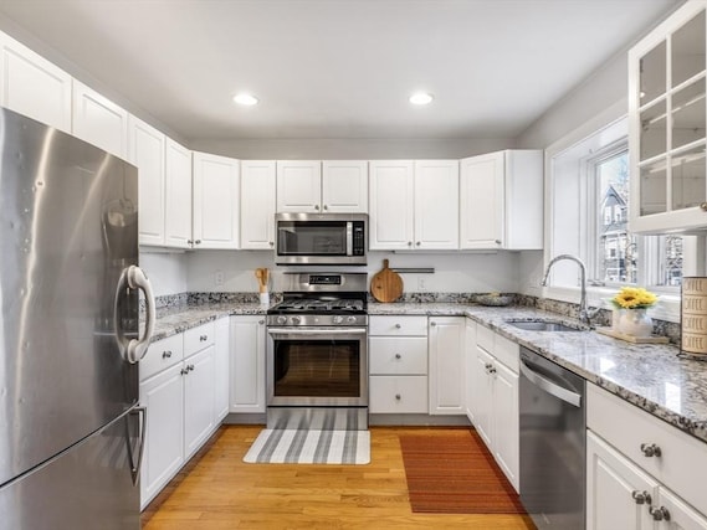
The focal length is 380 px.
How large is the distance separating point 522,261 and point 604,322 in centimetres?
129

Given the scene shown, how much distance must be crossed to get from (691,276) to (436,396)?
187cm

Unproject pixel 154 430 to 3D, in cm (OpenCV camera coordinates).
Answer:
(-100, 83, 196)

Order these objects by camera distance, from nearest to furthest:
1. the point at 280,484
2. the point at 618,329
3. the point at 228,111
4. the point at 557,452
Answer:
1. the point at 557,452
2. the point at 618,329
3. the point at 280,484
4. the point at 228,111

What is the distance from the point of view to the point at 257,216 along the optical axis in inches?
130

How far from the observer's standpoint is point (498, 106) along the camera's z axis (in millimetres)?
2746

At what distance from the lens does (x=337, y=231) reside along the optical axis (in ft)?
10.4

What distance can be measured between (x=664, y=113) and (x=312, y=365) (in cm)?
251

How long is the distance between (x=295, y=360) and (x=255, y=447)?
0.64 metres

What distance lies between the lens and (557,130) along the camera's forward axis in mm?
2706

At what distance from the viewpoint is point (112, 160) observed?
138 cm

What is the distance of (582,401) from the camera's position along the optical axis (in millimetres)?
1288

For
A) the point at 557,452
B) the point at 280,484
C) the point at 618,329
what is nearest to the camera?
the point at 557,452

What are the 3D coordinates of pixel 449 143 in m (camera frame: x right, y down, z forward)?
(0.89, -1.13, 3.50)

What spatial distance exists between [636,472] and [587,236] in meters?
2.04

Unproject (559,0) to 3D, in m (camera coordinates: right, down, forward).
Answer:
(0.90, -1.15, 1.62)

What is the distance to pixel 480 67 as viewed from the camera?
7.20ft

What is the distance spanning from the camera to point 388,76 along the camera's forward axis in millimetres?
2304

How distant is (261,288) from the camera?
3320mm

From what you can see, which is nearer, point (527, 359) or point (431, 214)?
point (527, 359)

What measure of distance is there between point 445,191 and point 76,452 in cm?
284

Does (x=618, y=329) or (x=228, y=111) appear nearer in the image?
(x=618, y=329)

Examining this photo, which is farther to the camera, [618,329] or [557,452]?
[618,329]
